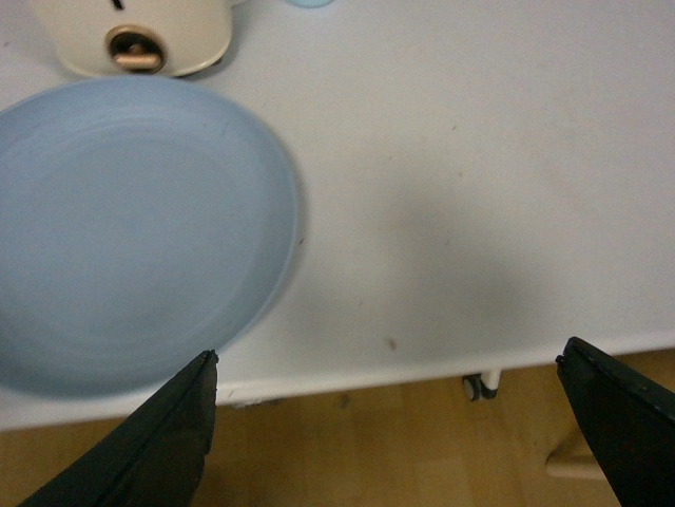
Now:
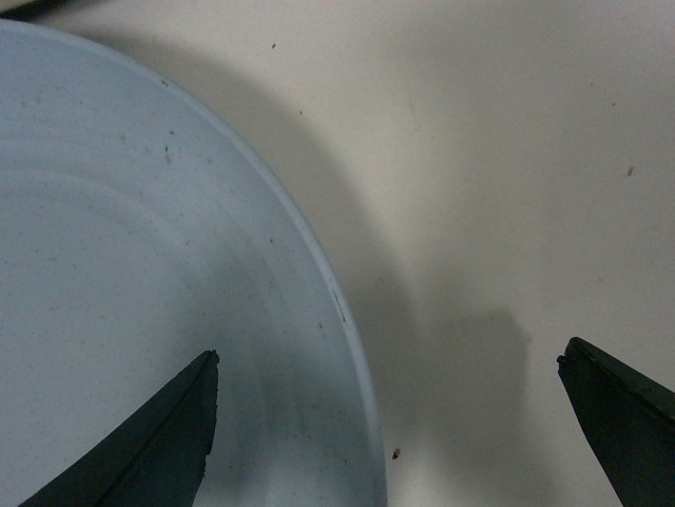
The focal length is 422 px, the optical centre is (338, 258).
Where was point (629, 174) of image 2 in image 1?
[391, 160]
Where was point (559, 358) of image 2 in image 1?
on the gripper
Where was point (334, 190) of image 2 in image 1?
[290, 154]
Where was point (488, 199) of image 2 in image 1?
[344, 162]
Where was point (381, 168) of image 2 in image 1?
[307, 149]
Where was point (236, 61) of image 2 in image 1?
[256, 110]
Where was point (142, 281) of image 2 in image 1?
[215, 175]
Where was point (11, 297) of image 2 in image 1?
[158, 177]
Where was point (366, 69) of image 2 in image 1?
[304, 118]
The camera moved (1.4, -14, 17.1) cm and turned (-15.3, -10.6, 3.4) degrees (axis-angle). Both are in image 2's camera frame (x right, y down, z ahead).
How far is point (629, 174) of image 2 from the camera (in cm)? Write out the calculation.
In image 1: (391, 160)
Lens distortion: small
With the camera's turn undone = (391, 160) rotated by (15.3, 10.6, -3.4) degrees = (474, 16)
Shift in y = 16 - 174 = -158 px
Pixels from centre = 16 - 258 = -242 px
Depth = (focal length * move down - pixels from centre * move ahead) / shift = (422 * (-14) - (-242) * 17.1) / (-158) = (-5908 - (-4138.2)) / (-158) = -1769.8 / (-158) = 11.2 cm
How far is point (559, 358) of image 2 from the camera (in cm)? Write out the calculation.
In image 1: it moves with the camera, so can't triangulate
Depth ≈ 9.9 cm
